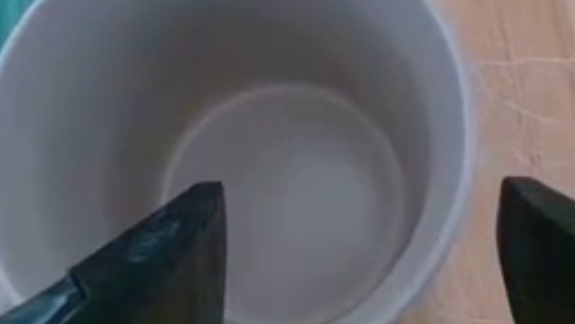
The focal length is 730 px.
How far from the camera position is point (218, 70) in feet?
0.72

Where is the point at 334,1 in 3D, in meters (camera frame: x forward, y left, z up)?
(0.176, -0.012, 0.040)

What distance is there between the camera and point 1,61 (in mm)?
159

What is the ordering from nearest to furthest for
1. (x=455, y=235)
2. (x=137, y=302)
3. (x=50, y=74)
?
1. (x=137, y=302)
2. (x=455, y=235)
3. (x=50, y=74)

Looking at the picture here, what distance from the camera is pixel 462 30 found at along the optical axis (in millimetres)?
244

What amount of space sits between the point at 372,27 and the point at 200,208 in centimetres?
9.4

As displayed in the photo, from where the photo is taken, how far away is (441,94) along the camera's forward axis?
15.3 cm

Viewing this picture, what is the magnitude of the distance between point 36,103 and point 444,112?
3.63 inches

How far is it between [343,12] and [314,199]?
0.07m

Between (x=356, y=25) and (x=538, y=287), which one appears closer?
(x=538, y=287)

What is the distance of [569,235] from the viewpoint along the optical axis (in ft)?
0.28

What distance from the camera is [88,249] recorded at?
0.567 feet

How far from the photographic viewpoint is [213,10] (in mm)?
191

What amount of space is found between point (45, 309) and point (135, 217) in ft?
0.45

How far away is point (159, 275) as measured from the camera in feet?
0.25

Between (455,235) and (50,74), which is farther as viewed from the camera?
(50,74)

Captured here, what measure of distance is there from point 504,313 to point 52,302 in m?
0.18

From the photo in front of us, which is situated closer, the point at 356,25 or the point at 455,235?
the point at 455,235

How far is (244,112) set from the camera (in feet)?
0.81

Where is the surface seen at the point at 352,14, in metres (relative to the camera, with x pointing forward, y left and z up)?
(0.177, -0.016, 0.037)

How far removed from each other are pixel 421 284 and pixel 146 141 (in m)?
0.11

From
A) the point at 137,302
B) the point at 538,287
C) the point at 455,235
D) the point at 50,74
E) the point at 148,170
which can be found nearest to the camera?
the point at 137,302

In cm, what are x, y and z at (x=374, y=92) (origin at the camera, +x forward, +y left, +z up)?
(20.6, -2.5, 2.0)
